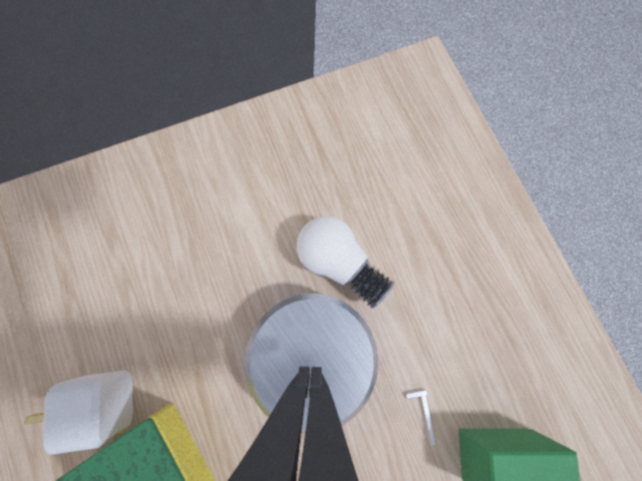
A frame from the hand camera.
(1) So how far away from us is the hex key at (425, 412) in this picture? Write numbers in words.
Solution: twenty-four centimetres
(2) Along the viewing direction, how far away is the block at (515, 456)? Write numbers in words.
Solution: twenty centimetres
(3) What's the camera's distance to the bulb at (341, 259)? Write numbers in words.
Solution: twenty-two centimetres
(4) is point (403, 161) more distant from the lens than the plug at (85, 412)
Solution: yes
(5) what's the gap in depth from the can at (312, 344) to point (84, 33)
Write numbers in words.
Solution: twenty-seven centimetres
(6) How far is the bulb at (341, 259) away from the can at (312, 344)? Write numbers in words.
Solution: six centimetres
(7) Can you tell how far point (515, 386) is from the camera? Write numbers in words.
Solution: twenty-five centimetres
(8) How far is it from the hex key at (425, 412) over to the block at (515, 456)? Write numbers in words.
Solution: six centimetres
